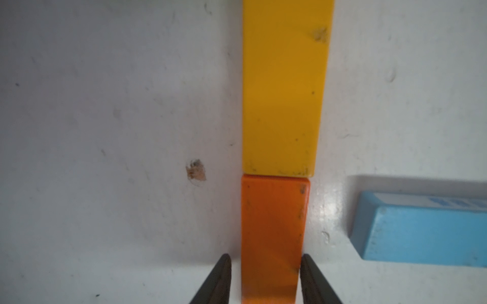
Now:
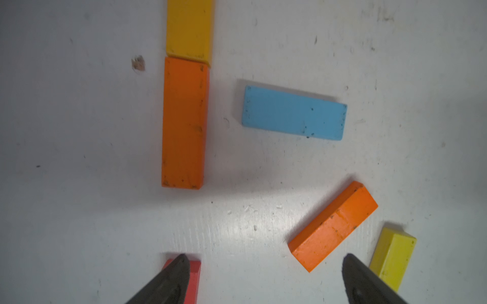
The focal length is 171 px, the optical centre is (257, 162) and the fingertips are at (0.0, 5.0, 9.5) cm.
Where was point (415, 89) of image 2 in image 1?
out of view
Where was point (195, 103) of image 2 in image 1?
[291, 241]
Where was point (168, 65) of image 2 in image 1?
[247, 190]
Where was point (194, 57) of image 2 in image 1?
[291, 175]
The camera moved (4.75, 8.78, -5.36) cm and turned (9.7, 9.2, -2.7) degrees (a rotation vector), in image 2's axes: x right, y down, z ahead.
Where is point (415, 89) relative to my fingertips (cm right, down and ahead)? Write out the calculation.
Same point in image 1: out of view, so can't triangulate
Depth ≈ 16.2 cm
Right of the camera ≈ 14.9 cm
Down from the camera ≈ -6.6 cm
From the fingertips = (right, down, depth) - fingertips = (14.9, -6.6, 16.2) - (0.0, 5.0, 9.5) = (14.9, -11.6, 6.7) cm
Is that point where the fingertips would close? no
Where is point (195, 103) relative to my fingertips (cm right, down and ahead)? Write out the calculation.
Same point in image 1: (291, 241)
Lens distortion: small
Corrected for the turn = (291, 241) rotated by (-9.7, -9.2, 2.7) degrees = (260, 279)
Parallax in y = 279 - 103 = 176 px
Pixels from centre = 279 - 162 = 117 px
Depth = (focal length · move down - pixels from centre · move ahead) / parallax = (171 · 8.78 - 117 · (-5.36)) / 176 = (1501.38 - (-627.12)) / 176 = 2128.5 / 176 = 12.1 cm
Right of the camera ≈ -4.4 cm
Down from the camera ≈ -3.9 cm
From the fingertips = (right, down, depth) - fingertips = (-4.4, -3.9, 12.1) - (0.0, 5.0, 9.5) = (-4.4, -8.9, 2.6) cm
Is that point where the fingertips would close? no
